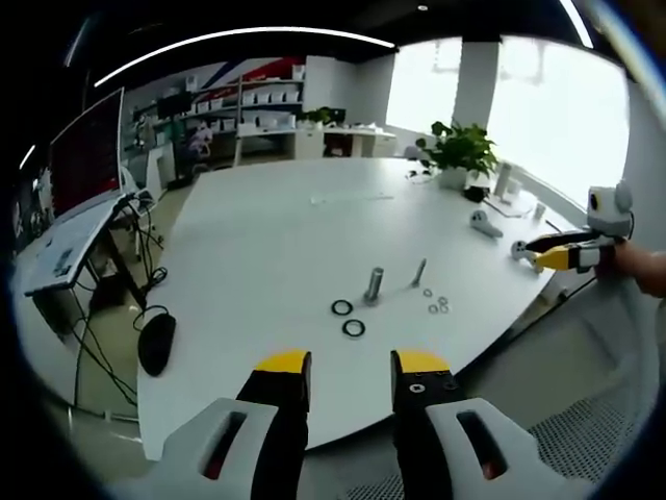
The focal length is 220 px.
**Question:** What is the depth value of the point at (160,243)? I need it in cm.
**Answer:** 174.7cm

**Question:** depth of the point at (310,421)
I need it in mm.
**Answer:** 211mm

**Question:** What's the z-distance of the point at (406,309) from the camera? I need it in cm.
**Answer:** 37.1cm

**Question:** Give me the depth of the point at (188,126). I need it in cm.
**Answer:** 354.6cm

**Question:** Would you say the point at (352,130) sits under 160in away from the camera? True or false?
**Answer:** true

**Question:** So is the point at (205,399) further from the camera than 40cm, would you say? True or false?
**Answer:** false

